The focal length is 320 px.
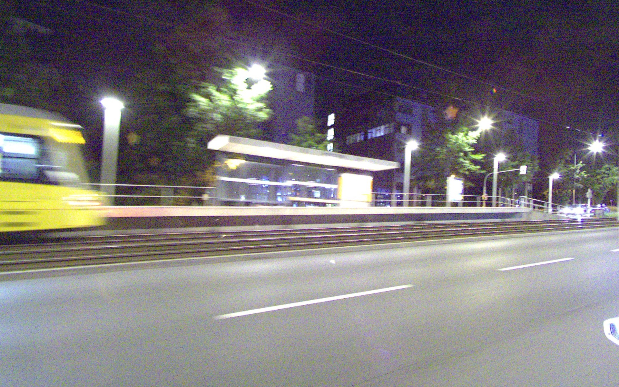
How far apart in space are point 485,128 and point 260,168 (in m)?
53.1

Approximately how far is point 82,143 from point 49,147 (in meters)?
2.00

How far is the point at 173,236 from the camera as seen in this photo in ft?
35.3

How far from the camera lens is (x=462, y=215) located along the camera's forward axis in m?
23.2

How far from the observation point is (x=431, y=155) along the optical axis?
3962 cm

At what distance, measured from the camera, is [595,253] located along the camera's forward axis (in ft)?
27.9

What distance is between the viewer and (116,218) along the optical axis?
1243 cm

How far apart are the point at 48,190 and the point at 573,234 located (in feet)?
59.2

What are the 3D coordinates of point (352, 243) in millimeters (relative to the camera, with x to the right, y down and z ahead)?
(1124, 1270, 8814)

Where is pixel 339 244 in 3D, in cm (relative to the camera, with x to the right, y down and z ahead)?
(75, 127, 858)

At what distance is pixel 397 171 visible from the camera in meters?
55.0

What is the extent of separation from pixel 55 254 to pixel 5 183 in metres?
2.63

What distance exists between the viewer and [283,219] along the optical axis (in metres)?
16.0

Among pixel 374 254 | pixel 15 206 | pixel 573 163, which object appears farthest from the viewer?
pixel 573 163

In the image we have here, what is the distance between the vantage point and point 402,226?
635 inches

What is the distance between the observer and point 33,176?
30.4 ft

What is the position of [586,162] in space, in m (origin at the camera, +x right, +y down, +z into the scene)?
(56.40, -6.55, 65.22)

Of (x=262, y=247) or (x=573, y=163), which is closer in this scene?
(x=262, y=247)

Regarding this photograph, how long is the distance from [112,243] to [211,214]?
17.5 ft

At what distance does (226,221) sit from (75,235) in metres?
5.60

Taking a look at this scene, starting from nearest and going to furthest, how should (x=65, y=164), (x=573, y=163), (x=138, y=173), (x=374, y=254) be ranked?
(x=374, y=254) → (x=65, y=164) → (x=138, y=173) → (x=573, y=163)

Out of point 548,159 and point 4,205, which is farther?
point 548,159

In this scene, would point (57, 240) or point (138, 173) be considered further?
point (138, 173)
